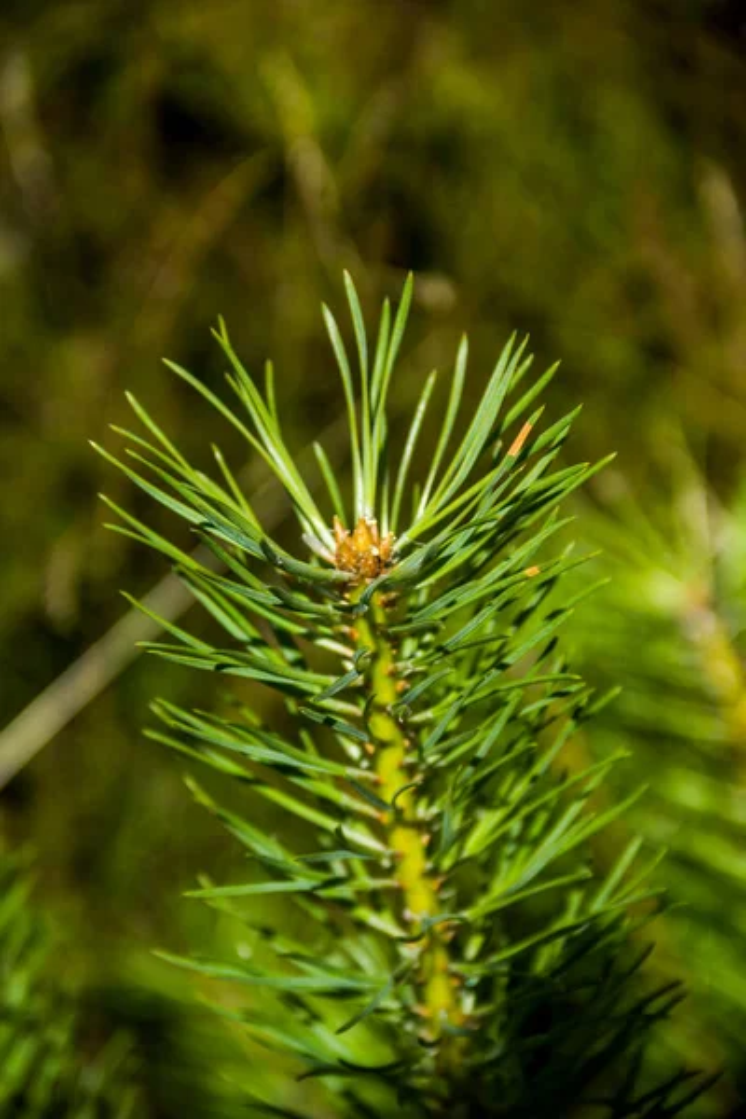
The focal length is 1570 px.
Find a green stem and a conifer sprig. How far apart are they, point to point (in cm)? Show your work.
Green stem: at (407, 836), depth ≈ 32.7 cm
Conifer sprig: at (409, 754), depth ≈ 32.5 cm
Offset in the image plane ≈ 1.7 cm
Depth offset = 32.7 − 32.5 = 0.2 cm
Total distance = √(offset in the image plane² + depth offset²) = √(1.7² + 0.2²) = 1.7 cm
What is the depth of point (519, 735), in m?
0.326
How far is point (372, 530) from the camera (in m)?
0.319
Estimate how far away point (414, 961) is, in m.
0.328
